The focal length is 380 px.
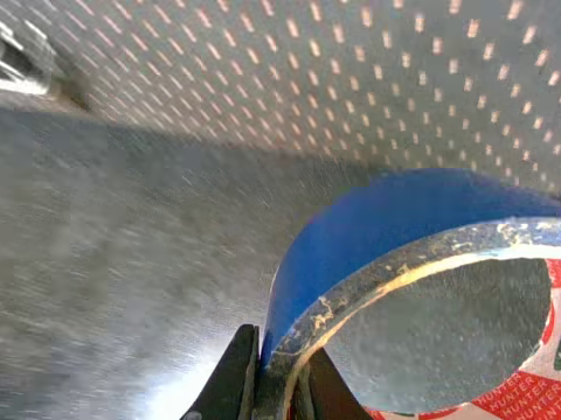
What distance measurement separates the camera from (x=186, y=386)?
11.38 inches

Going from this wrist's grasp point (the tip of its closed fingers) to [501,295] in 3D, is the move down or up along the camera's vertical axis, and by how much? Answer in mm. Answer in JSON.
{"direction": "down", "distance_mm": 32}

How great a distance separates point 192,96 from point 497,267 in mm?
264

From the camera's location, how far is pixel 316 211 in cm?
31.5

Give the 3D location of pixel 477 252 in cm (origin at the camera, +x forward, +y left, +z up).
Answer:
(6.3, -3.2, -0.7)

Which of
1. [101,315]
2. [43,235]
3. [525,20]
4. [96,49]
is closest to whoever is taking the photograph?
[525,20]

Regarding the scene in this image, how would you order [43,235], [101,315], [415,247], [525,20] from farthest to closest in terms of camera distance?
[43,235], [101,315], [525,20], [415,247]

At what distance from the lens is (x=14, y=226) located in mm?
335

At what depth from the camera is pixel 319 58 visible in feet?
0.740

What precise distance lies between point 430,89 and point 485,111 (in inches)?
1.53

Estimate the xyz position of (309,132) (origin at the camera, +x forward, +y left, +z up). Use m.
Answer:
(0.305, -0.023, 0.062)

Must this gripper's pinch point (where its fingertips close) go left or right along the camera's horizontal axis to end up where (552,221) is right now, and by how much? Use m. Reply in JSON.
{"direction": "right", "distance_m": 0.046}

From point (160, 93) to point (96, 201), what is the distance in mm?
114

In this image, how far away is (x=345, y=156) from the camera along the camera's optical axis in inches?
12.82

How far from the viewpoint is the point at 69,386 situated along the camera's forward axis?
0.296 meters

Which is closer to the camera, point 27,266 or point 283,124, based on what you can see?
point 283,124

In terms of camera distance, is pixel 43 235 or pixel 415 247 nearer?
pixel 415 247

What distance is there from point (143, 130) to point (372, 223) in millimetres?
320

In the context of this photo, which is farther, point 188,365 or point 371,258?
point 188,365

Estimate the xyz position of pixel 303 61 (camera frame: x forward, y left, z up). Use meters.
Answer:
(0.231, -0.014, 0.090)

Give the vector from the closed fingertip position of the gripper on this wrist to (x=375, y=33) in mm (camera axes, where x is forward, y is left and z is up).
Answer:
(100, -51, 123)

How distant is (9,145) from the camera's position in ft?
1.170

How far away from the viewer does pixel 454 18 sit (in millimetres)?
180

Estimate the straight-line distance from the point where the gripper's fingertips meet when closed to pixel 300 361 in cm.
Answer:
2.8

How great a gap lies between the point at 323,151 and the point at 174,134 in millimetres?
134

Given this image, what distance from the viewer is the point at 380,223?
0.232 ft

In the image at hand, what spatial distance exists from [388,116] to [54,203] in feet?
0.958
